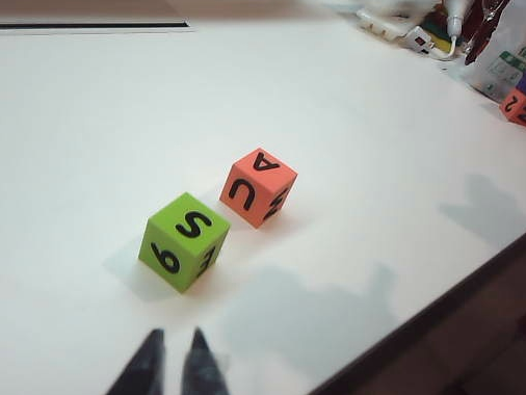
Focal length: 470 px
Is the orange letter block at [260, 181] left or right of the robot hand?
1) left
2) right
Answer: 2
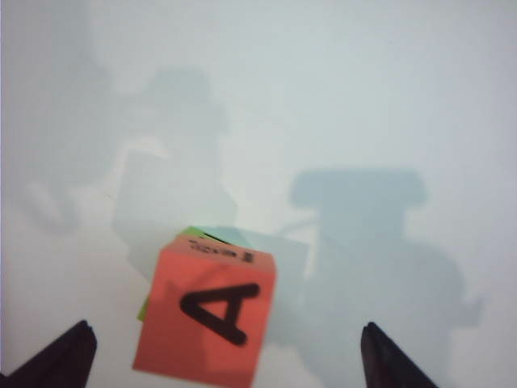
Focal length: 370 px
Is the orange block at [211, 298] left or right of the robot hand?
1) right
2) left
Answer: 2
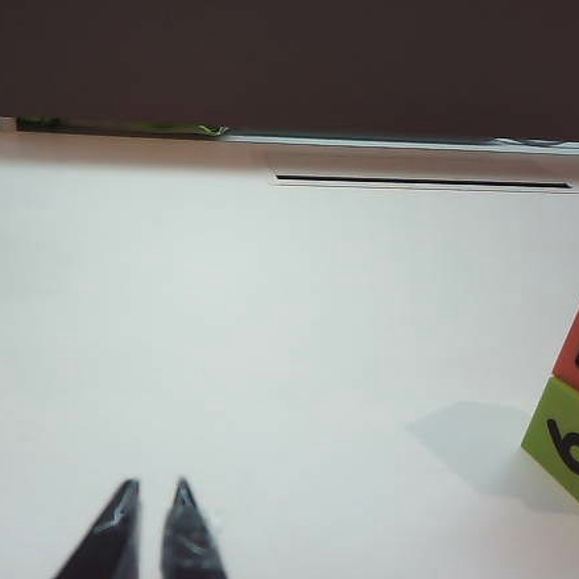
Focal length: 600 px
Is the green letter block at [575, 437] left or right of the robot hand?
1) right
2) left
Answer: 1
